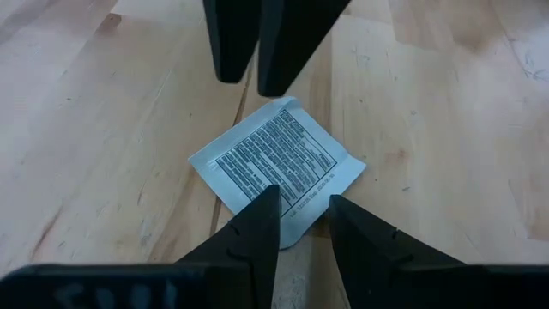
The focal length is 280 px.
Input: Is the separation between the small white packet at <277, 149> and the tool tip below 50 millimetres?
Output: Yes.
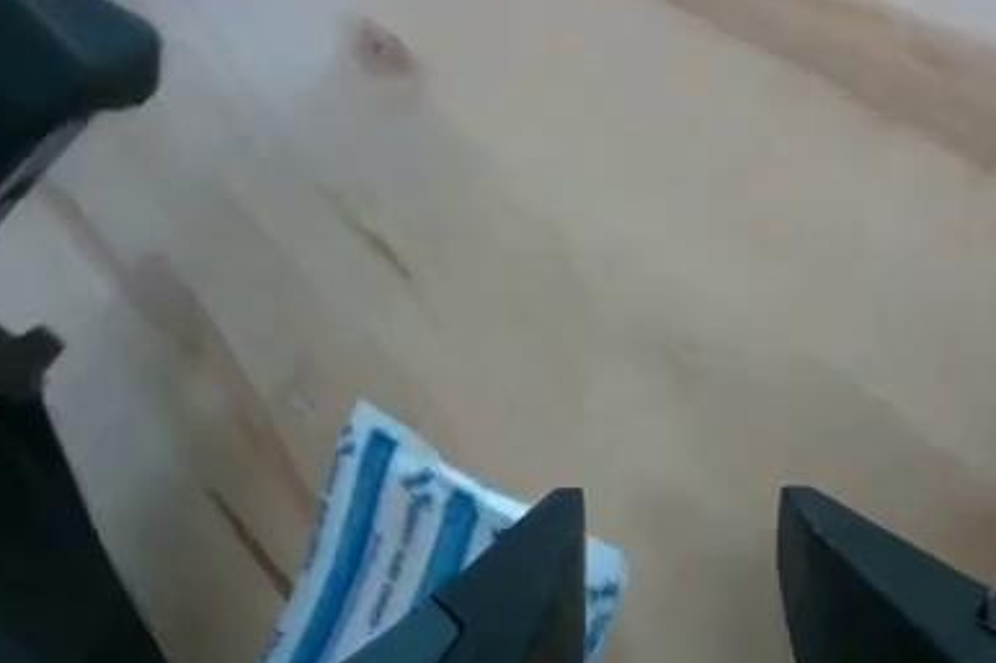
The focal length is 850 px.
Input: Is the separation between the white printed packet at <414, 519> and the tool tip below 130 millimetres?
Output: Yes.
